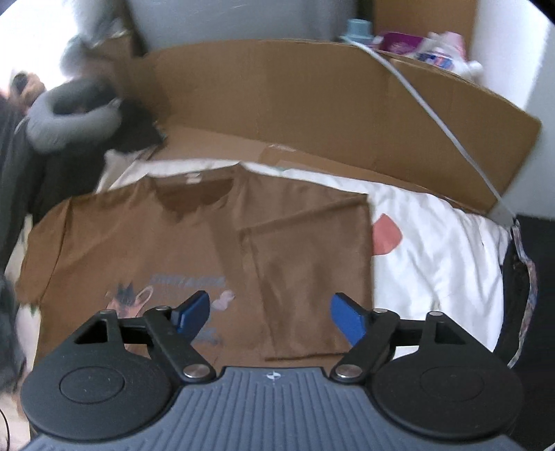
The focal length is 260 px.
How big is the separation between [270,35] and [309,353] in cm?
50.0

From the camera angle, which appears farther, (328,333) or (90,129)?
(90,129)

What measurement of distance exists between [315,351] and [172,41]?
64.4 centimetres

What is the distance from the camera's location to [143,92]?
55.6 centimetres

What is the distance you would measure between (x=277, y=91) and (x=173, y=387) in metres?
0.466

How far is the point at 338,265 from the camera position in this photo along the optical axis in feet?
1.041

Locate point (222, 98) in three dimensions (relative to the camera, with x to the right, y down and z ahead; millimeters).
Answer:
(-111, -285, 486)

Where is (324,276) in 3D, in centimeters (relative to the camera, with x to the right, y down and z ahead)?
(6.3, 5.7, 31.3)

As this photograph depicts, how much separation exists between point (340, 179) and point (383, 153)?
93mm

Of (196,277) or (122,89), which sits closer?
(196,277)

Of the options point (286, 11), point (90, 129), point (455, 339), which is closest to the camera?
point (455, 339)

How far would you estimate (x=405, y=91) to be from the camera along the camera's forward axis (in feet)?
0.949

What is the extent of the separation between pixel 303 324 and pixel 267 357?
56mm

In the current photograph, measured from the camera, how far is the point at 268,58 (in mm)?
364

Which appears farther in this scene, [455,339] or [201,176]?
[201,176]

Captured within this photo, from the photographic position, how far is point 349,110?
1.218 ft

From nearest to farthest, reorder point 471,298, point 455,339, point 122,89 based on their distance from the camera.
point 455,339, point 471,298, point 122,89

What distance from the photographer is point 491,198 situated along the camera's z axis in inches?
12.57

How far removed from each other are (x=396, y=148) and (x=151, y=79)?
0.593 metres

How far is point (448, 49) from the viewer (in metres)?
0.237

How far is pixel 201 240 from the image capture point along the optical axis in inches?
14.47

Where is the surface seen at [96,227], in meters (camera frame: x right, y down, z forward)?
(-0.342, -0.007, 0.406)

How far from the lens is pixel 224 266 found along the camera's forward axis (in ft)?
1.118
